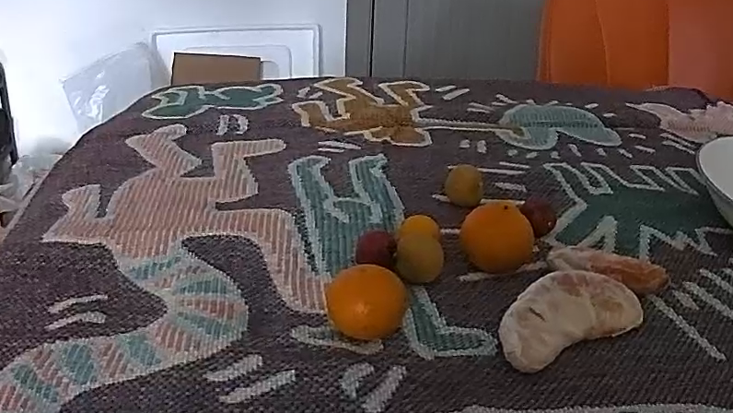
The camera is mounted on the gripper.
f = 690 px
Right or left: which direction should I push the patterned cloth seen at (157, 282) to widen its gap from the photo's centre line?
(A) left (B) right
-> A
To centre the whole orange seen at (494, 232) in the photo, should the whole orange seen at (494, 232) be slid left or right, as seen from the camera?
(A) left (B) right
-> A
